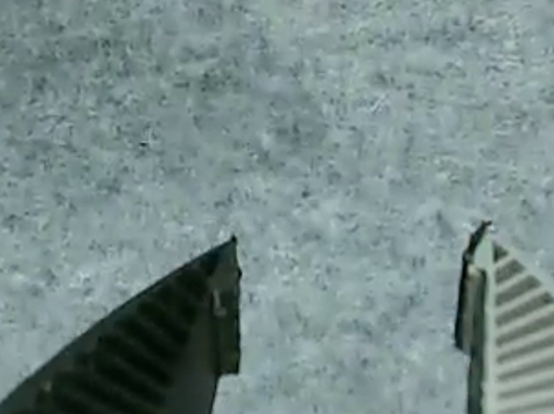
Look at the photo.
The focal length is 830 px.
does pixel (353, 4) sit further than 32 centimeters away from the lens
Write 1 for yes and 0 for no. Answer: 0
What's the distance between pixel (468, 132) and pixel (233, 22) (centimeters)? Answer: As the crow flies, pixel (468, 132) to pixel (233, 22) is 5.0 centimeters.
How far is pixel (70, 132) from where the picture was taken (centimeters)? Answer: Along the camera's viewing axis, pixel (70, 132) is 16.1 centimeters out.
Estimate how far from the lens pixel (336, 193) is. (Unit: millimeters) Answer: Pixel (336, 193) has a depth from the camera of 159 millimeters.
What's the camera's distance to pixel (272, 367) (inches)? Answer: The estimated depth of pixel (272, 367) from the camera is 6.5 inches.
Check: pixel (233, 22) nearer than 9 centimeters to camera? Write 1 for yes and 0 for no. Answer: 0
